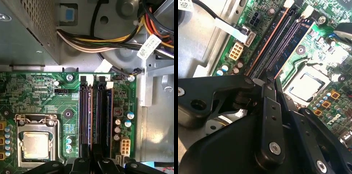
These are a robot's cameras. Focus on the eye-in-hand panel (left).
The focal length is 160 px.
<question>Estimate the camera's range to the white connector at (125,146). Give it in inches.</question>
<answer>7.3 inches</answer>
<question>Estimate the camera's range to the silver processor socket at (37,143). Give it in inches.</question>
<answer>7.6 inches</answer>
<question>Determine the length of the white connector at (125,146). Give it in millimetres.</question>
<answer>21 millimetres</answer>
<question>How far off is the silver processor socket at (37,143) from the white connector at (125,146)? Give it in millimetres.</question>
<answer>104 millimetres</answer>
